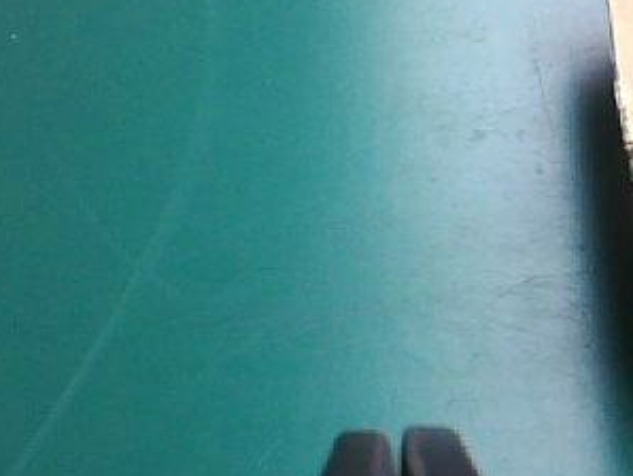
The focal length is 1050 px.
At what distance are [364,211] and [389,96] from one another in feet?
0.260

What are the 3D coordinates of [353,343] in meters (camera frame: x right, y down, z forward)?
(0.013, 0.037, 0.369)

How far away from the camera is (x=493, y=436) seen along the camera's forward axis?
333mm

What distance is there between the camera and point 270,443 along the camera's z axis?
33.7 cm

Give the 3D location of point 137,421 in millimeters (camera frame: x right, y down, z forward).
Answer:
(-58, 60, 346)

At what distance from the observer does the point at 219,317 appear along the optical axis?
37.8 cm

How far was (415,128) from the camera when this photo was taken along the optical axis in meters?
0.457

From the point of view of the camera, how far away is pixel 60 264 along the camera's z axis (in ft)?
1.318

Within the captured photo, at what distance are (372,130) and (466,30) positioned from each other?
3.62 inches

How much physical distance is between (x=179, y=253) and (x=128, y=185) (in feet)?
0.159

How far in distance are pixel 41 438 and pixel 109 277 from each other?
73 mm

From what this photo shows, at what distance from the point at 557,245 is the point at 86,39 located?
0.842ft

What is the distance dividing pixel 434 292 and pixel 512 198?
63 millimetres

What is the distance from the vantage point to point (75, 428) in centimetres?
34.5

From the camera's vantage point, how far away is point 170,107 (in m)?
0.474

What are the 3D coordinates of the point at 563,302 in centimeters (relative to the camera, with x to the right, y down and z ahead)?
(9.0, 2.4, 37.6)

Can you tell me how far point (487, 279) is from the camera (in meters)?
0.387

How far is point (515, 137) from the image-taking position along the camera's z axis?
0.449 m
